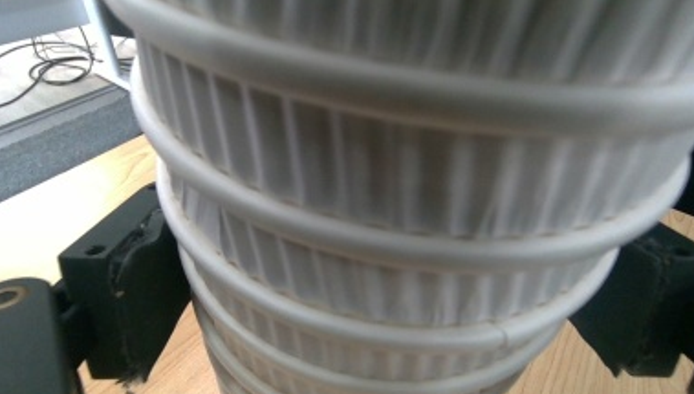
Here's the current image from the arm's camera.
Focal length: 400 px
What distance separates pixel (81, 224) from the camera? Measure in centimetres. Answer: ~31.6 centimetres
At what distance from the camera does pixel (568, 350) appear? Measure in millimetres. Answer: ~275 millimetres
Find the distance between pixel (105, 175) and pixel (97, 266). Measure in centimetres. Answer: ~35.2 centimetres
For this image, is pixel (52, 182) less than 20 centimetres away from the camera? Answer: no
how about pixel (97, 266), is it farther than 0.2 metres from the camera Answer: no
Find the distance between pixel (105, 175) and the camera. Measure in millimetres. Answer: ~363 millimetres
